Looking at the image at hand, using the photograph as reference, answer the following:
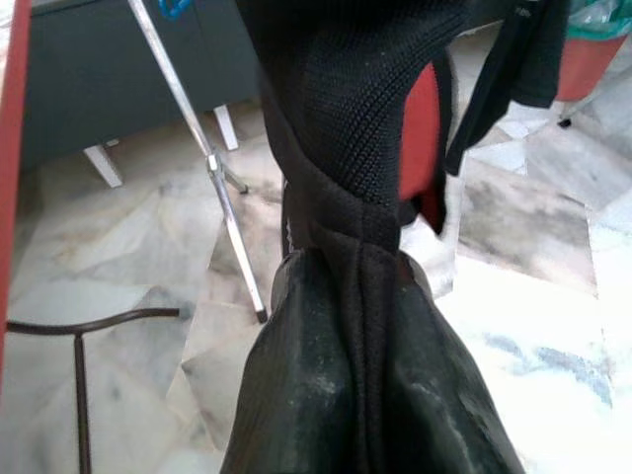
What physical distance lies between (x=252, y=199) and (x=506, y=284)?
705mm

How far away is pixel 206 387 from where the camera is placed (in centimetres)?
84.0

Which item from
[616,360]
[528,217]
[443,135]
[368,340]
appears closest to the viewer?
[368,340]

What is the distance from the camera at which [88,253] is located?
43.06 inches

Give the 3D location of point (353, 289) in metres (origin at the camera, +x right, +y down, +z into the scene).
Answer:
(0.005, 0.009, 0.065)

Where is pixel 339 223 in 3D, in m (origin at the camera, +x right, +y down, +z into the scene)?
(0.003, -0.002, 0.071)

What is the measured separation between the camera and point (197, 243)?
3.550 feet

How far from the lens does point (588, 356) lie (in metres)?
0.812

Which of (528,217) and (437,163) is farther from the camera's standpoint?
(528,217)

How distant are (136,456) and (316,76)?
0.913 metres

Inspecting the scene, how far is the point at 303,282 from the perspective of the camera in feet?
0.223

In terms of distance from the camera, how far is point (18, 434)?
2.689 ft

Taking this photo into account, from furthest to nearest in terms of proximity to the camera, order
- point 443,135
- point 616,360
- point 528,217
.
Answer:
point 528,217, point 616,360, point 443,135

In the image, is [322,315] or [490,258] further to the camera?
[490,258]

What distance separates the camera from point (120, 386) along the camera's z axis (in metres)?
0.855

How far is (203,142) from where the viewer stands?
0.758m

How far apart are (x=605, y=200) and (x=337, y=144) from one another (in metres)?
1.230

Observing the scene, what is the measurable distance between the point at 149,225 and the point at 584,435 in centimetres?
112.4

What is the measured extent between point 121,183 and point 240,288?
0.601 meters

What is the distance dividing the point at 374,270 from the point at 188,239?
43.05 inches

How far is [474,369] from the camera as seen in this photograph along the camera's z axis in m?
0.061

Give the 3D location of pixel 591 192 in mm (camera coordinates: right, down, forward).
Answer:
(723, -120, 1068)

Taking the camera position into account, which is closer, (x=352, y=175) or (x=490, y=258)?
(x=352, y=175)
